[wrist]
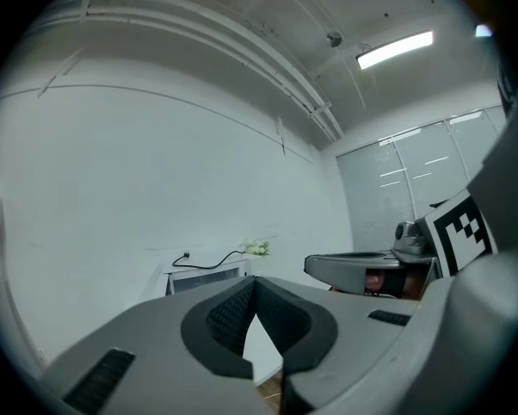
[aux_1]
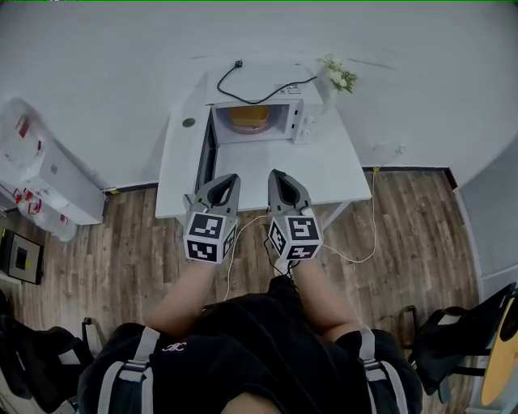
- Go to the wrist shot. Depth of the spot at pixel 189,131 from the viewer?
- 84.3 centimeters
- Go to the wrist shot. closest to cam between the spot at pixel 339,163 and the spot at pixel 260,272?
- the spot at pixel 260,272
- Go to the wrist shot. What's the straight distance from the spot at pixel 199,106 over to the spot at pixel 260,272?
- 138.4 centimeters
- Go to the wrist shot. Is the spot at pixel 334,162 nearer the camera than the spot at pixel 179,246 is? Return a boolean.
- false
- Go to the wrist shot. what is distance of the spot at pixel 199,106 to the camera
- 93.1 centimeters
